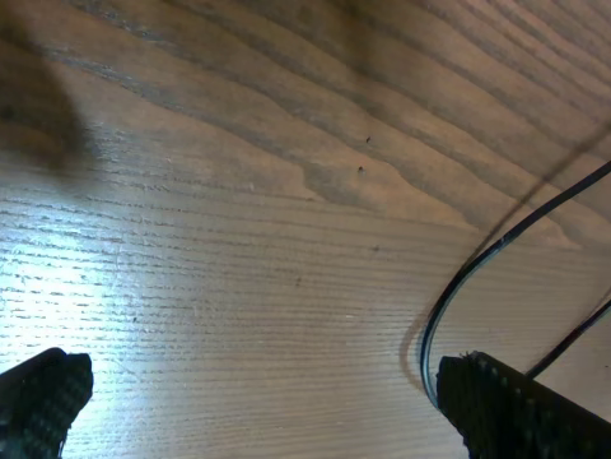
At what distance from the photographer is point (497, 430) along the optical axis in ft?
0.28

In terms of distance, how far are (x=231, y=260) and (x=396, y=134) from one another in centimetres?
8.0

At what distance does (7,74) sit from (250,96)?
67 mm

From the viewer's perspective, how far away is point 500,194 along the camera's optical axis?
0.21 metres

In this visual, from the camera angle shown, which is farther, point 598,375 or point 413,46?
point 598,375

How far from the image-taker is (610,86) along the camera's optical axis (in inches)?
8.40

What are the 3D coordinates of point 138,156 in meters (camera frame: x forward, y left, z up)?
(0.121, 0.051, 0.022)

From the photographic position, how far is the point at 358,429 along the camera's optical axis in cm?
24.5

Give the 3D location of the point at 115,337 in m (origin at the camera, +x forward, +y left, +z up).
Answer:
(0.144, 0.069, -0.039)

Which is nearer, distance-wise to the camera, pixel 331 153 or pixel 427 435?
pixel 331 153

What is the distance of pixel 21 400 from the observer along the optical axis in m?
0.07

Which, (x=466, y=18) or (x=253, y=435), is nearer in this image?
(x=466, y=18)

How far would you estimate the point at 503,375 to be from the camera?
0.09m

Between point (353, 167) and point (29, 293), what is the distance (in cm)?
12.0

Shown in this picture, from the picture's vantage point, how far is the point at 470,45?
163 millimetres

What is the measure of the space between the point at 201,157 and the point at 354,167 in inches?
2.37

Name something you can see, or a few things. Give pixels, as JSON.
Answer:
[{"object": "cord", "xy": [500, 245]}]

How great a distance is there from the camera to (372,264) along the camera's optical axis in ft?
0.62
